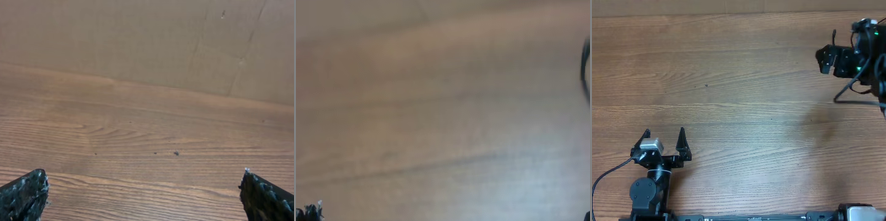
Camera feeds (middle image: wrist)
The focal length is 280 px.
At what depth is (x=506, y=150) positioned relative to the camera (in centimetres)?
37.5

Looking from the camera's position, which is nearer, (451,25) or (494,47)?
(494,47)

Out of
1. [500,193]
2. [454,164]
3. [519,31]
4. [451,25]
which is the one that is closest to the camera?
[500,193]

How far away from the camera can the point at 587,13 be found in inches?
16.70

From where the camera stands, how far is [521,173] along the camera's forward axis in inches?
14.04

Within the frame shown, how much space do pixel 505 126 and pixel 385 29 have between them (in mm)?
315

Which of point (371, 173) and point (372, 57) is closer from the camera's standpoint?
point (371, 173)

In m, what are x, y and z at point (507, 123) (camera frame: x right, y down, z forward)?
(0.093, 0.020, 0.390)

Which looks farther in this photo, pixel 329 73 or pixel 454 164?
pixel 329 73

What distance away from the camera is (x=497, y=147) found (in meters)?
0.38

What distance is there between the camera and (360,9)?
1.702ft

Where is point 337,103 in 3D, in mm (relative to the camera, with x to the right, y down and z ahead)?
(-194, -12, 506)

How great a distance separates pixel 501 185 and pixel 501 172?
18mm

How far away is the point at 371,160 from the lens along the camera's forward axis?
43.5cm

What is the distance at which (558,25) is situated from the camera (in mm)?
431

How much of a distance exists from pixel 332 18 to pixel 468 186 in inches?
16.39

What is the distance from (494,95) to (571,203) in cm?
18.1

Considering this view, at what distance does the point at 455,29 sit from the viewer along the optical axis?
19.39 inches

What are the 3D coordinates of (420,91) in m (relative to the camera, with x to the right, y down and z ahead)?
(-0.037, -0.032, 0.460)

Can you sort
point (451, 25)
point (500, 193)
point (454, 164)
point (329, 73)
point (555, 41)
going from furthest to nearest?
point (329, 73)
point (451, 25)
point (555, 41)
point (454, 164)
point (500, 193)

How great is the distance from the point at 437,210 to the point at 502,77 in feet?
0.72

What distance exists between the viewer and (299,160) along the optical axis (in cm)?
47.9

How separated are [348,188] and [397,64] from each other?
0.742 ft
